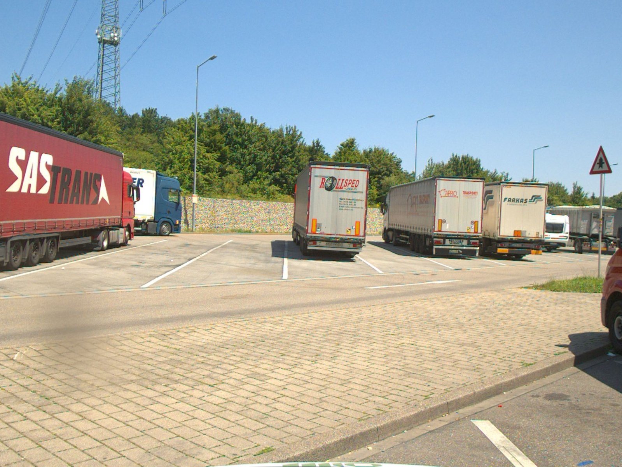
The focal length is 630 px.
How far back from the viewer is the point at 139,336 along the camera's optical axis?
7.57m

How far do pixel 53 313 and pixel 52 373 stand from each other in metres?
5.05

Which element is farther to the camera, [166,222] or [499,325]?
[166,222]

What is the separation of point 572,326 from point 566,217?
38665 millimetres

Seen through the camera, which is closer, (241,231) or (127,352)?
(127,352)

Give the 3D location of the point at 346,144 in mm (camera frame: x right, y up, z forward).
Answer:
(4018, 9416, 70033)

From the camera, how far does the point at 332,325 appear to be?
9.05 metres

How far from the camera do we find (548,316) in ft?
34.8

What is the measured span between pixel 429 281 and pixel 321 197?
8962mm

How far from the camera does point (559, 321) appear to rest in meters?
10.1

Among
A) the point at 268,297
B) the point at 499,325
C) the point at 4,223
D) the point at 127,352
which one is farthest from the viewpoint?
the point at 4,223

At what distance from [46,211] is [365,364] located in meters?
15.4

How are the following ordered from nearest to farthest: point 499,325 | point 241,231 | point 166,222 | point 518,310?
point 499,325, point 518,310, point 166,222, point 241,231

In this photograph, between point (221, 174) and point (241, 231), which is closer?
point (241, 231)

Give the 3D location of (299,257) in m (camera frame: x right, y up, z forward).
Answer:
(-0.53, -1.00, 28.03)

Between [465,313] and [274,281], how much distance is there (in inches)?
329

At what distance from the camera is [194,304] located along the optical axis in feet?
39.4

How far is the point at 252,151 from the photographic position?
57147mm

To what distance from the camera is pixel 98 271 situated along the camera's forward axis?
60.1ft

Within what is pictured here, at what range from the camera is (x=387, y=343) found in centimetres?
779

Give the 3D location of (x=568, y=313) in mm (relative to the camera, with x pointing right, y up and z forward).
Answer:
(4531, -1337, 11150)

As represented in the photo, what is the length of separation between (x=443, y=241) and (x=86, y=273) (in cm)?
1992

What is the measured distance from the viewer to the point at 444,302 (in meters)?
12.0
